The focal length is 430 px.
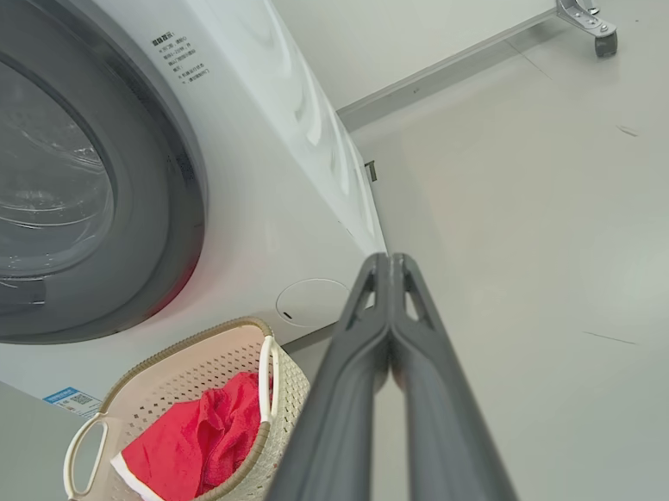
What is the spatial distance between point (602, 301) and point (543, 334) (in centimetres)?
9.0

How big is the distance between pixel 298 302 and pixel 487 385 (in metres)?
0.273

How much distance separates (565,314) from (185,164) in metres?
0.498

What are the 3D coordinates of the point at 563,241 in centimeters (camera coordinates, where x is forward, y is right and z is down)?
(63.3, 35.7, -1.6)

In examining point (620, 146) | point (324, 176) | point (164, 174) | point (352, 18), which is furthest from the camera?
point (352, 18)

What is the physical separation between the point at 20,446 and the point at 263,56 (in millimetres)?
910

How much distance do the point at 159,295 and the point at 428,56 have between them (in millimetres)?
774

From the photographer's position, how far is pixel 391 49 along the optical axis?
3.055 feet

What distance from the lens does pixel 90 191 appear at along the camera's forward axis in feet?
1.668

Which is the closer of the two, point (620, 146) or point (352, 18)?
point (620, 146)

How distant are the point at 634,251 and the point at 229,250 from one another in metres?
0.550

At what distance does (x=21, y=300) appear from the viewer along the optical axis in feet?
1.766

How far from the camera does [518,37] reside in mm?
945

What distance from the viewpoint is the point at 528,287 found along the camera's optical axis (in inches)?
23.77

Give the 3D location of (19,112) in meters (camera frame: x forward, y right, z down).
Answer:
(0.446, -0.317, -0.140)

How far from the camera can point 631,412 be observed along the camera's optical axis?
42.1 centimetres

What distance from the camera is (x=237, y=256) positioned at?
0.535 metres

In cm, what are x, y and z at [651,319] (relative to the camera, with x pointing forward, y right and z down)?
(48.3, 39.0, 8.5)

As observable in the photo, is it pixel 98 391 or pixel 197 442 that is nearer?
pixel 197 442

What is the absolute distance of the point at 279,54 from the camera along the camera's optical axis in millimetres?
577

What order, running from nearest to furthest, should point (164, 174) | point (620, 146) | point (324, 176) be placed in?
point (164, 174)
point (324, 176)
point (620, 146)

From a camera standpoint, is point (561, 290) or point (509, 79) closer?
point (561, 290)

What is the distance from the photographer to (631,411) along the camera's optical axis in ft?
1.386
